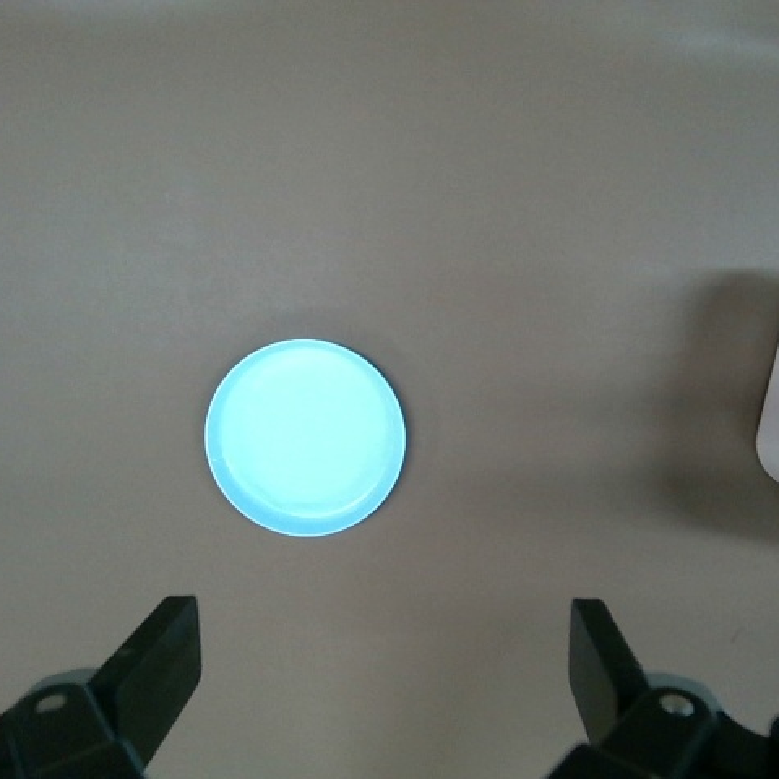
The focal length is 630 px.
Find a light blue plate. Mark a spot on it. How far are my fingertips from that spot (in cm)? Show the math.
Where the fingertips would meet: pixel (384, 634), depth ~ 16.4 cm
Light blue plate: pixel (305, 421), depth ~ 59.7 cm
Ahead = object depth - fingertip depth = 59.7 - 16.4 = 43.3 cm
Right of the fingertips ~ -10.1 cm
Down from the fingertips ~ -3.9 cm
Distance = sqrt(ahead**2 + right**2 + down**2) = sqrt(43.3**2 + (-10.1)**2 + (-3.9)**2) = 44.6 cm
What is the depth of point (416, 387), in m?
0.601
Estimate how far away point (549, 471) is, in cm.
61.2
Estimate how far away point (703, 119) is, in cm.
58.1
